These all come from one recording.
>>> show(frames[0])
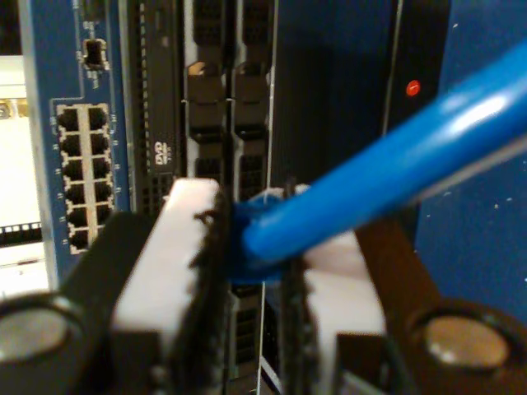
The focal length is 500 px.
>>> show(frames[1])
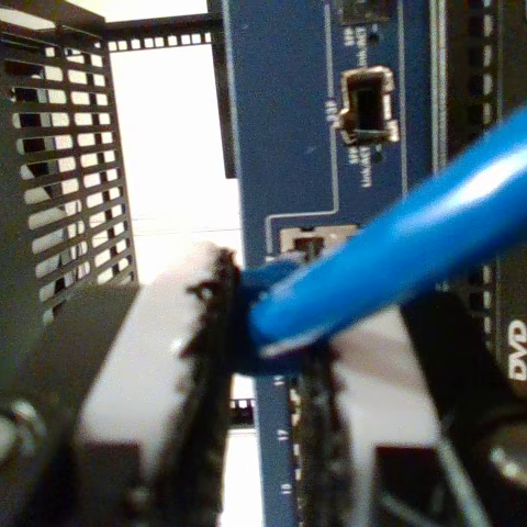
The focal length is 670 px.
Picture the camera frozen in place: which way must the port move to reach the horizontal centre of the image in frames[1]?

left

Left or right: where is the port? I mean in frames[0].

left

